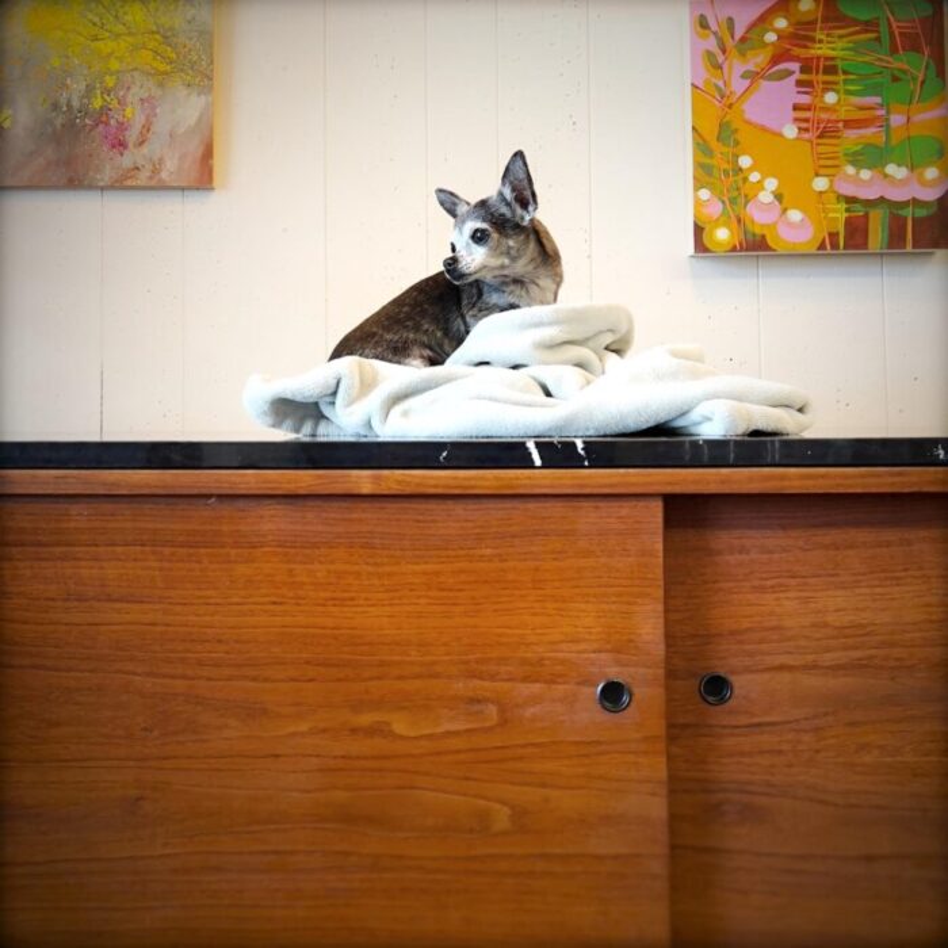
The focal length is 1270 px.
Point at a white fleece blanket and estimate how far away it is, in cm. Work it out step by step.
Position in the image: (532, 389)
Edge pixels: (244, 393), (796, 389)
Size in the image = sqrt((796 - 244)^2 + (393 - 389)^2) = 552 px
True size: about 55.7 cm
Depth = focal length * true size / size in the image = 1270 * 55.7 / 552 = 128.2 cm
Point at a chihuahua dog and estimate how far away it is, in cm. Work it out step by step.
Position in the image: (469, 276)
Edge pixels: (331, 358), (534, 214)
Size in the image = sqrt((534 - 331)^2 + (358 - 214)^2) = 249 px
True size: about 31.6 cm
Depth = focal length * true size / size in the image = 1270 * 31.6 / 249 = 161.2 cm
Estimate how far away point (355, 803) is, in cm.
115.8
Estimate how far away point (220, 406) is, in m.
1.990
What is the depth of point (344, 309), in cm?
199.1
